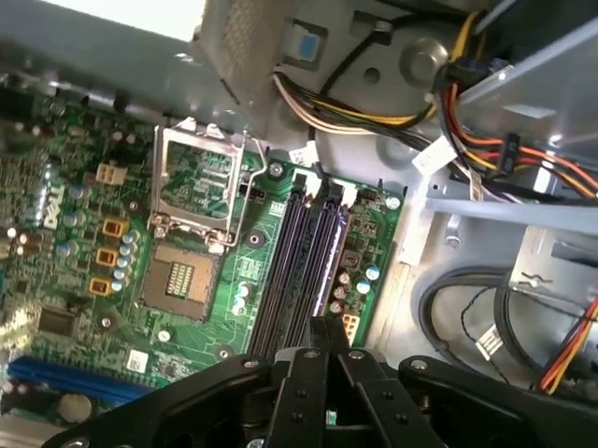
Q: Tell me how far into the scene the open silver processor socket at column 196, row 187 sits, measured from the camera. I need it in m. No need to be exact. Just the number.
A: 0.22
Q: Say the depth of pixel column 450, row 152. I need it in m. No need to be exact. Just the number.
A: 0.19
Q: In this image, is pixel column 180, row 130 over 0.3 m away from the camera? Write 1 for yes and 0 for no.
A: 0
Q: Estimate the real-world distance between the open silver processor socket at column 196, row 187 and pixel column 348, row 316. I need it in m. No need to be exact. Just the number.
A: 0.12
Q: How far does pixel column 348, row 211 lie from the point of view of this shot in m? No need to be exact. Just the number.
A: 0.21
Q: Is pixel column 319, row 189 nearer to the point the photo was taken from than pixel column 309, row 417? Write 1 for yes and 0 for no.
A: 0
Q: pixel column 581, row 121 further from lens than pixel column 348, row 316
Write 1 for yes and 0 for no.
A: 0
